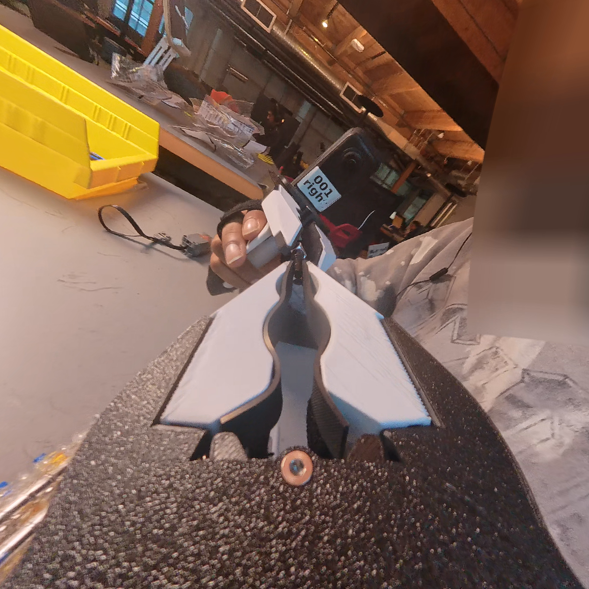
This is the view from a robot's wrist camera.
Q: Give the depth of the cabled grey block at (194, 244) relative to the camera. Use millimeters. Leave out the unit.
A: 389
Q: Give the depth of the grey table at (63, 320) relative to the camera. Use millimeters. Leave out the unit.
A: 220
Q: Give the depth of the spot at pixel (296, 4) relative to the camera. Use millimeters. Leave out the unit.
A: 4927
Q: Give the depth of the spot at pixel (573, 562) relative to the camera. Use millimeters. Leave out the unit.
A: 155
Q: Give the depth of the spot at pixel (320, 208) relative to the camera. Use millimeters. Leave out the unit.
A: 295
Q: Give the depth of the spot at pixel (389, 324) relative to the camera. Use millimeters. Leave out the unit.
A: 93
